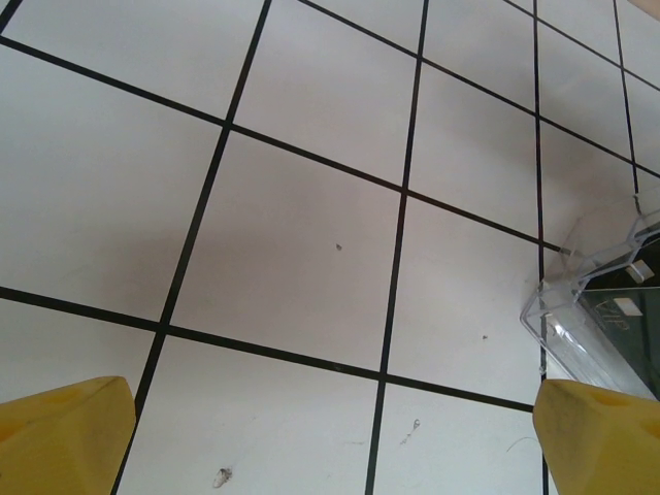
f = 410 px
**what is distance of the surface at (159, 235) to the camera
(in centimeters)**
around 17.1 cm

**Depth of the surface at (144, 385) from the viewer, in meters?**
around 0.153 m

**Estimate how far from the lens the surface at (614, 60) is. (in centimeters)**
around 35.4 cm

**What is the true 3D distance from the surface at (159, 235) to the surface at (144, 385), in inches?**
around 2.4 in

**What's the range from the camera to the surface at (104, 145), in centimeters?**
around 17.3 cm

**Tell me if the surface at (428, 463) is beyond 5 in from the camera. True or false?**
true

